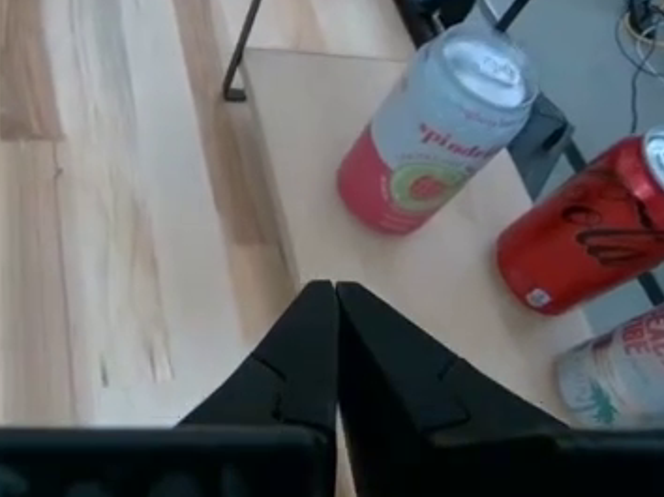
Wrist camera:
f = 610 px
Q: If you scatter-plot the objects' pixel coordinates on matplotlib's default y-up axes without inverting them, which of the red cola can at pixel (638, 209) or the pink can at pixel (451, 115) is plotted higher?
A: The red cola can.
Q: If this photo were mirrored horizontally, which would appear on the left, the red cola can at pixel (638, 209) or the pink can at pixel (451, 115)?
A: The red cola can.
Q: Splitting the image down the middle, would the left piece hold more or less of the pink can at pixel (451, 115) than the right piece?
A: Less.
